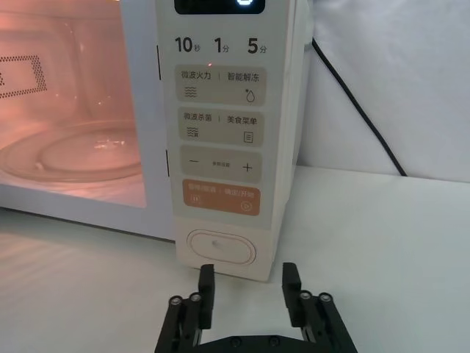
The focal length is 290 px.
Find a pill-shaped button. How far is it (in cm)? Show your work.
Position in the image: (221, 248)
Opposite edges: (186, 241), (255, 253)
Size in the image = sqrt((255 - 186)^2 + (253 - 241)^2) = 70 px
True size ≈ 5.8 cm
Depth = focal length * true size / size in the image = 290 * 5.8 / 70 = 24.0 cm
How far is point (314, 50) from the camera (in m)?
0.419
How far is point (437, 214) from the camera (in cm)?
35.7
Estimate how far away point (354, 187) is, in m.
0.424
